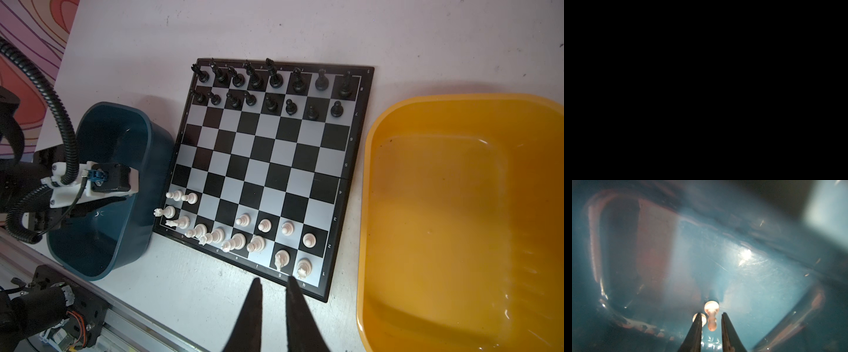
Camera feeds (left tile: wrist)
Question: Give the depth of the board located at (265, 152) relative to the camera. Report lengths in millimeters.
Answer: approx. 283 millimeters

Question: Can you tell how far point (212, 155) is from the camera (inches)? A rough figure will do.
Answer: approx. 12 inches

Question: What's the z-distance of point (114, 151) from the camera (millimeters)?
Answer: approx. 385 millimeters

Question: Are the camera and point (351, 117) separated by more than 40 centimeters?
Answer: no

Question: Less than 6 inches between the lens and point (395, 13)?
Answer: no

